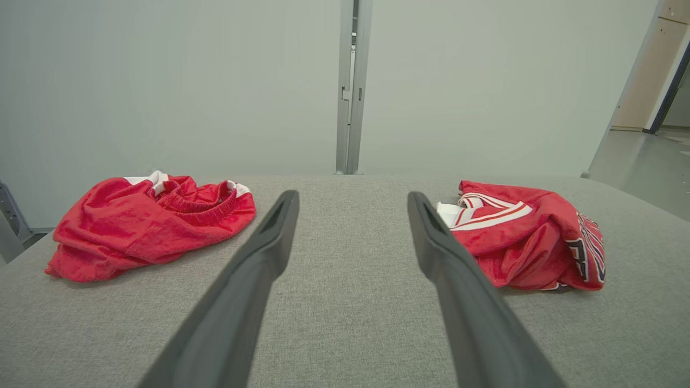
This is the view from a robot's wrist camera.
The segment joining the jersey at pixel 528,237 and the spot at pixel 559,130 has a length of 92 cm.
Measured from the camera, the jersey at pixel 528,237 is 25 cm away.
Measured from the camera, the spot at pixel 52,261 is 25 cm away.
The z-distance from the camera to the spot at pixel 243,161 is 80 cm.
